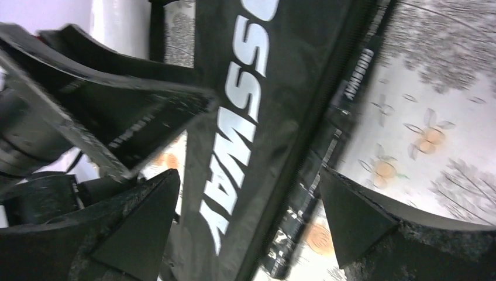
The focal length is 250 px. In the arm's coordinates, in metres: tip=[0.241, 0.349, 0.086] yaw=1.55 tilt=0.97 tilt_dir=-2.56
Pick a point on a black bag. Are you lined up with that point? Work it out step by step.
Black bag: pixel (276, 47)
Going straight down, the gripper lands at: (303, 158)
Gap right in the picture ≈ -0.031 m
Gap up in the picture ≈ 0.089 m
Picture right, in the arm's axes = (cos(yaw), sin(yaw)) = (cos(1.55), sin(1.55)) = (0.021, 1.000)
Picture up, in the arm's axes = (-sin(yaw), cos(yaw)) = (-1.000, 0.021)
Move = gap right × picture right + gap up × picture up = -0.031 × (0.021, 1.000) + 0.089 × (-1.000, 0.021) = (-0.090, -0.029) m
Target = tip + move = (0.241, 0.349) + (-0.090, -0.029) = (0.151, 0.320) m
Distance to move = √((-0.090)² + (-0.029)²) = 0.095 m
Lined up (within 0.02 m)? 0.095 ≥ 0.02, so no
